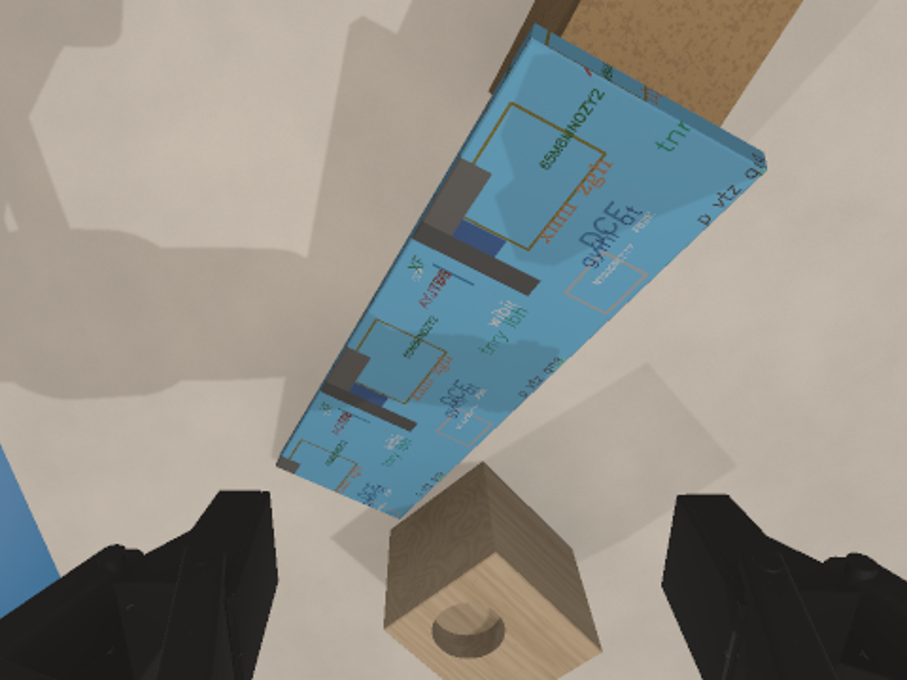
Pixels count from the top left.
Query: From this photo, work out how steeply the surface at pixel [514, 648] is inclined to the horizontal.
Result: approximately 0°
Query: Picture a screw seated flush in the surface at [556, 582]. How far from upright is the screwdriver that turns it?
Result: approximately 90°
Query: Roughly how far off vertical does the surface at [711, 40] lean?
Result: approximately 90°
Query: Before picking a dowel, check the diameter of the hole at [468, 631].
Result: approximately 0.026 meters
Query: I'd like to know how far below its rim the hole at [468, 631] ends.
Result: approximately 0.011 meters
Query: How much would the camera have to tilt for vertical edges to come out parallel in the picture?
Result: approximately 67°
